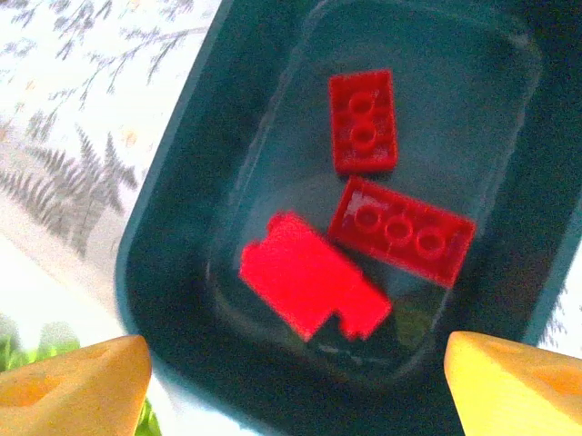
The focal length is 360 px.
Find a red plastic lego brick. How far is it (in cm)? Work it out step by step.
Pixel: (405, 232)
Endpoints: (339, 205), (464, 256)
Size in pixels = √((464 − 339)² + (256 − 205)²) = 135 px
Actual size ≈ 6.4 cm
Depth = focal length × actual size ÷ size in pixels = 360 × 6.4 ÷ 135 = 17.1 cm
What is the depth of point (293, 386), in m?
0.170
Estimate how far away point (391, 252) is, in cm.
17.3
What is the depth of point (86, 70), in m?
0.251
